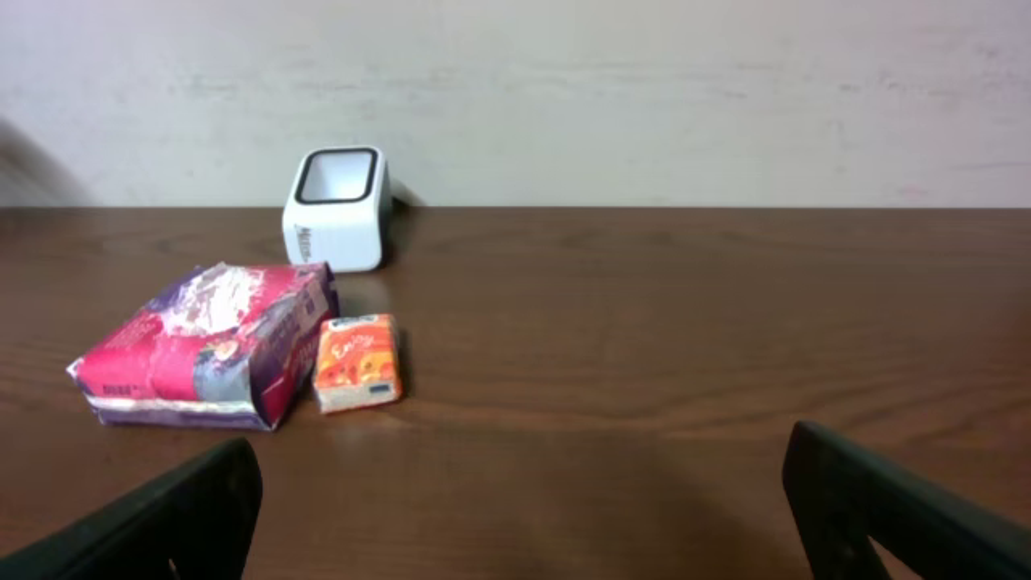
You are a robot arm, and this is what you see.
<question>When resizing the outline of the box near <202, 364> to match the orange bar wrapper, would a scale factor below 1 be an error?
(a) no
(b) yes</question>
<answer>a</answer>
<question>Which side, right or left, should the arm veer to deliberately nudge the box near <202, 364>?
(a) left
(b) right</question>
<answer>a</answer>
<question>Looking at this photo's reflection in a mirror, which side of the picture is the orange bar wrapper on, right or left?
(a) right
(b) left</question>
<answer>a</answer>
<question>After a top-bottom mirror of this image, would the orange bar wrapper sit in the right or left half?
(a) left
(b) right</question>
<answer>a</answer>
